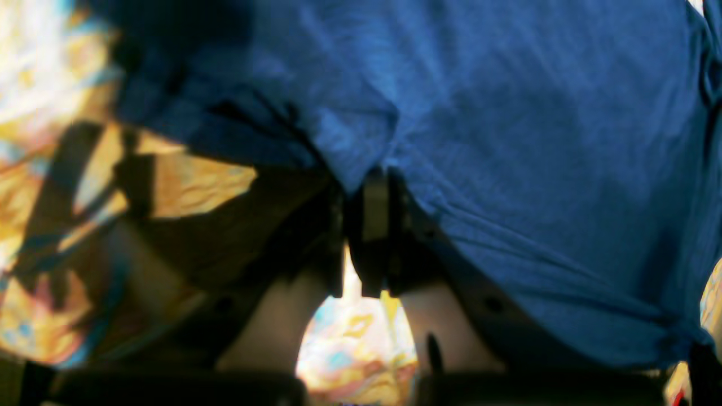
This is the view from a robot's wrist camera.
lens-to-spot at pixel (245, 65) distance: 4 inches
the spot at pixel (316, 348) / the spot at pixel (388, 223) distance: 4 inches
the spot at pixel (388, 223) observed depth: 4 inches
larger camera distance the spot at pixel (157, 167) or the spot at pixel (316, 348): The spot at pixel (316, 348)
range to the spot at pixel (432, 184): 6 inches
